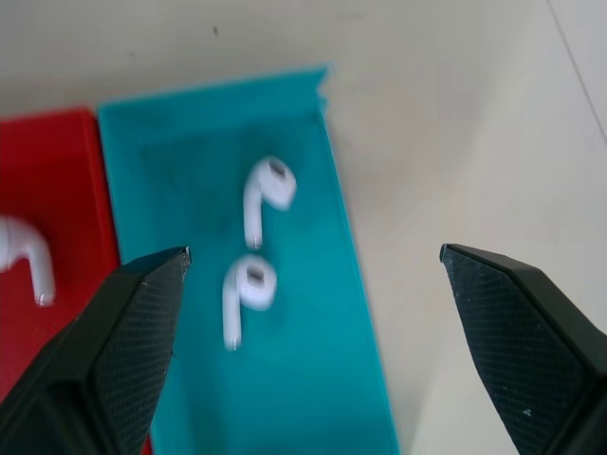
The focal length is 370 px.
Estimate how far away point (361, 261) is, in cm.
18.3
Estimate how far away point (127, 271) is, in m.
0.075
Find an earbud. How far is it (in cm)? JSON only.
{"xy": [270, 182], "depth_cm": 16.1}
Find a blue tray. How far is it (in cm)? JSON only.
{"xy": [174, 190], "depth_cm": 17.6}
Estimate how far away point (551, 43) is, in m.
0.205
